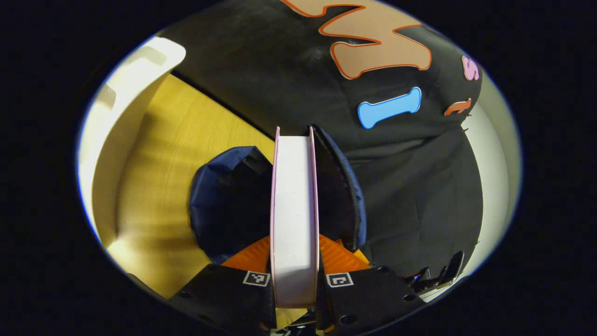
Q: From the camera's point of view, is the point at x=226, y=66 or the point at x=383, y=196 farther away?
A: Of the two, the point at x=383, y=196 and the point at x=226, y=66, the farther is the point at x=383, y=196.
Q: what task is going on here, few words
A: Gripping and moving a book
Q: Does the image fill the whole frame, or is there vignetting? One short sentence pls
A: There's heavy vignetting, with a fisheye view surrounded by black corners.
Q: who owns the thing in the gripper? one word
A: Unknown
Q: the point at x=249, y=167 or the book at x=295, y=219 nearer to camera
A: Measured from the camera, the closer of the point at x=249, y=167 and the book at x=295, y=219 is the book at x=295, y=219.
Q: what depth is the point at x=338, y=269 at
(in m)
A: From where the picture was taken, the point at x=338, y=269 is about 0.076 m away.
